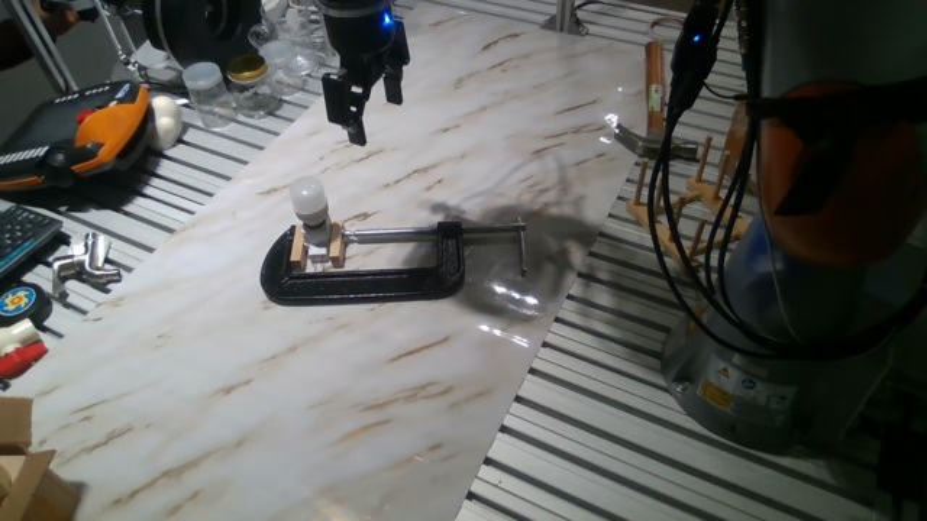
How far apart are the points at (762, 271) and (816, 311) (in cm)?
6.1
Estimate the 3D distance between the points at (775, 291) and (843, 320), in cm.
6.6
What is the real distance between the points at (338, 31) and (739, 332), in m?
0.521
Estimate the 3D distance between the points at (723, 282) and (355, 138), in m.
0.443
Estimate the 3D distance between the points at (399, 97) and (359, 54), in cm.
13.1
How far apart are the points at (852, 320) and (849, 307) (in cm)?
1.3
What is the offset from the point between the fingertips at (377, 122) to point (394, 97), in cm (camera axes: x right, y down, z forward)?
2.0, -3.5, 1.8
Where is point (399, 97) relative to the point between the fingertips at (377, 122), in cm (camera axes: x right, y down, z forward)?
2.6, -3.4, 1.4
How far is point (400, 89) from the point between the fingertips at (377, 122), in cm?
5.2
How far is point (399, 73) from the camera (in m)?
0.819
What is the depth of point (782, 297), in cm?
65.3
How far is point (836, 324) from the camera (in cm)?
64.0
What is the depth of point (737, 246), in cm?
69.7
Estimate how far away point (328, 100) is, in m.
0.738
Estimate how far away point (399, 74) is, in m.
0.820
